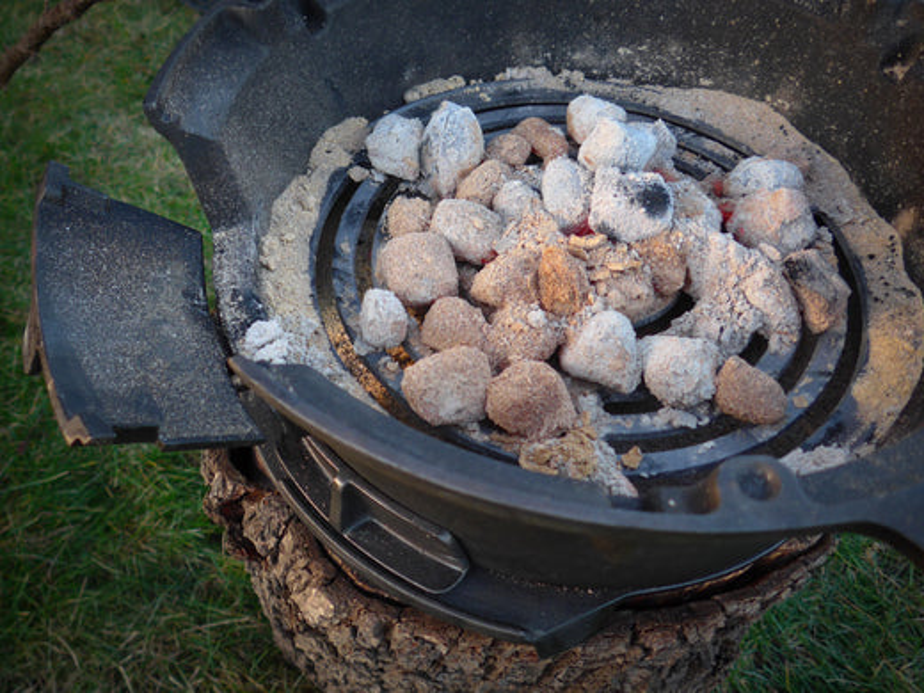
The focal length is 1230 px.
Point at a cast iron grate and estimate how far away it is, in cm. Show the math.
Location: (637, 425)
Opposite edges: (322, 223), (850, 398)
Apparent size = sqrt((850 - 322)**2 + (398 - 223)**2) = 556 px
True size ~ 27.0 cm
Distance from the camera = focal length * true size / apparent size = 1230 * 27.0 / 556 = 59.7 cm
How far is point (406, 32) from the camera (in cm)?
70.0
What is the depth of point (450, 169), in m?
0.641
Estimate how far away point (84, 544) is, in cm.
77.1
